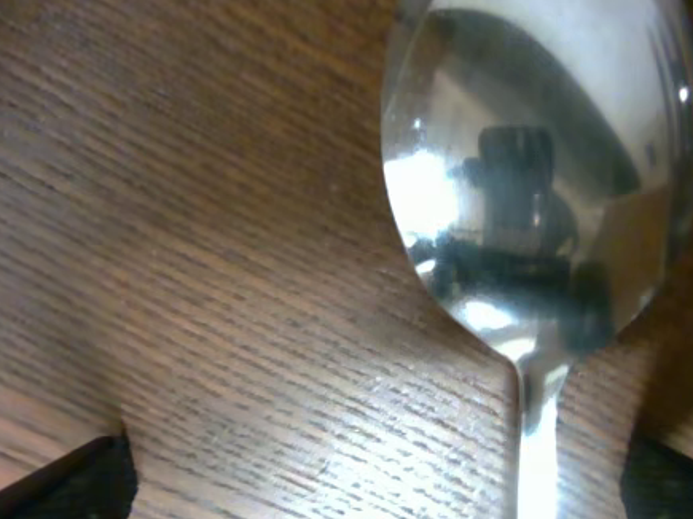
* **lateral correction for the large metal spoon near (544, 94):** right
